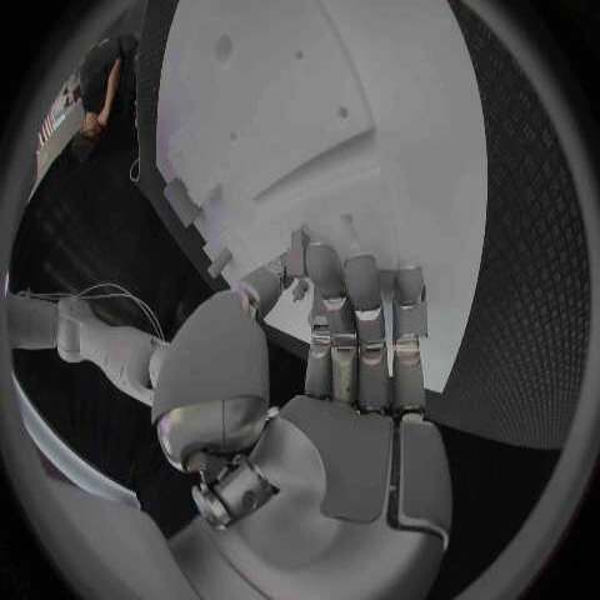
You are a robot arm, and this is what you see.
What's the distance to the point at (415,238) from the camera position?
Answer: 0.089 m
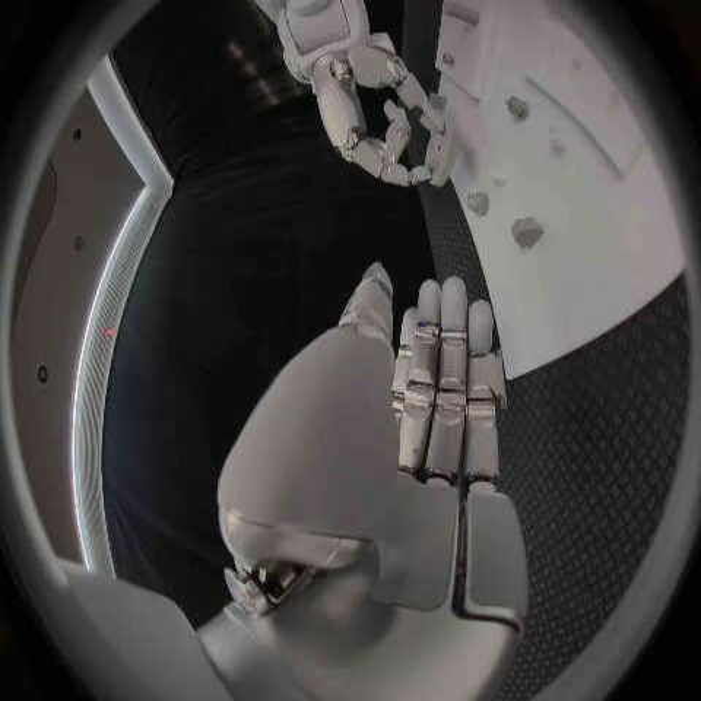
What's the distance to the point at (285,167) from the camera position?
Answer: 1.001 m
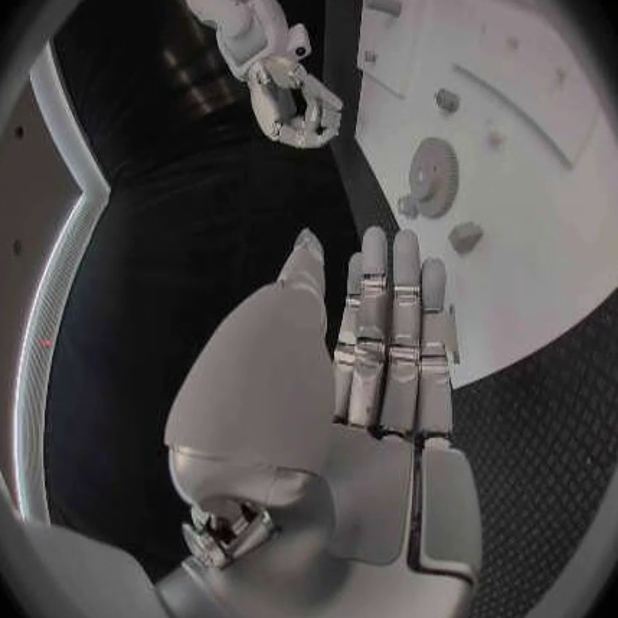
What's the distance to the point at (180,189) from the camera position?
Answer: 1.041 m
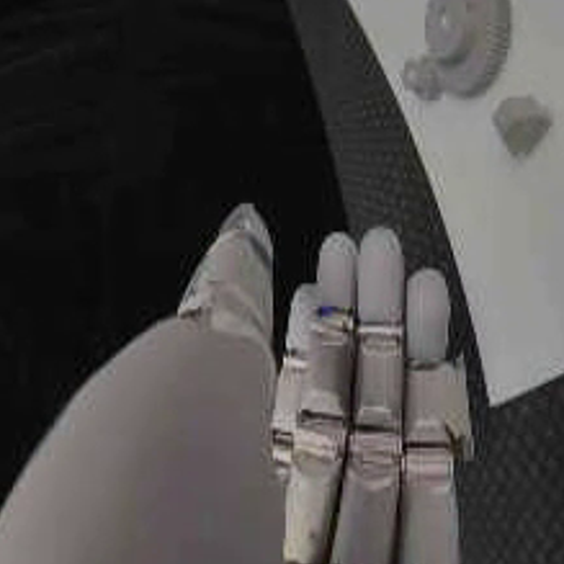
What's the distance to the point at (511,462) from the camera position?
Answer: 0.151 m
